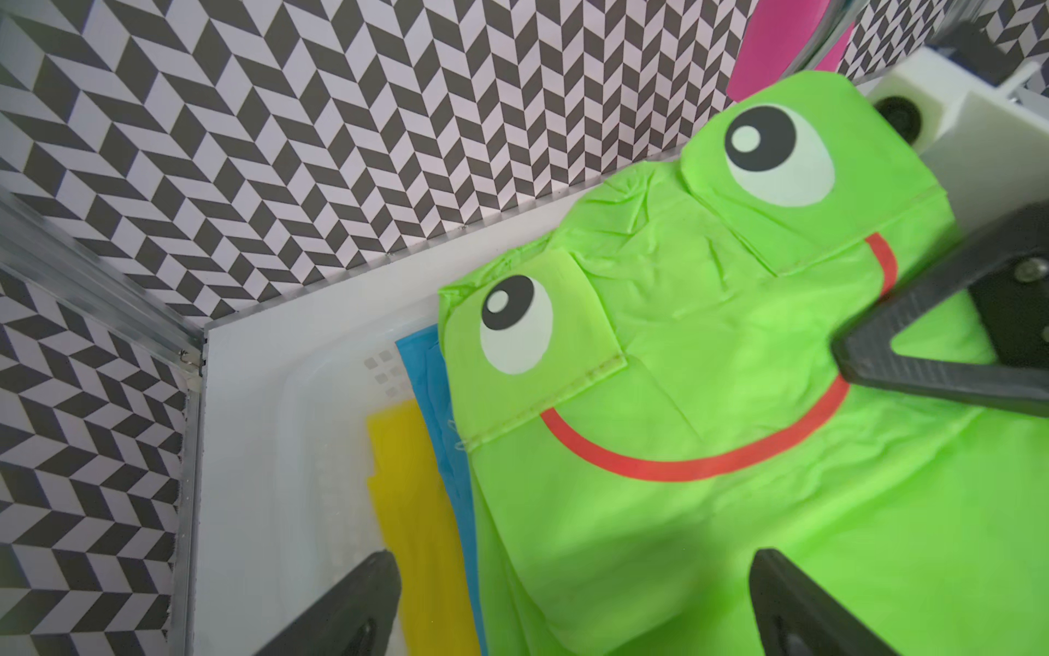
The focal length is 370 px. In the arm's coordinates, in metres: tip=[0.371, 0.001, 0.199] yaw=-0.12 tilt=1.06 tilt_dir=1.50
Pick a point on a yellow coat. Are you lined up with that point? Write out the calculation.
Yellow coat: at (409, 511)
Spot straight below the gripper: (548, 557)
Gap right in the image ≈ -0.116 m
Gap up in the image ≈ 0.043 m
Image right, in the arm's axes = (cos(yaw), sin(yaw)) = (cos(-0.12), sin(-0.12)) = (0.993, -0.120)
Image up, in the arm's axes = (-sin(yaw), cos(yaw)) = (0.120, 0.993)
Move = gap right × image right + gap up × image up = -0.116 × (0.993, -0.120) + 0.043 × (0.120, 0.993) = (-0.110, 0.057) m
Goal = tip + move = (0.371, 0.001) + (-0.110, 0.057) = (0.261, 0.058) m
Length of the move = √((-0.110)² + 0.057²) = 0.124 m
Lined up (within 0.02 m)? 0.124 ≥ 0.02, so no
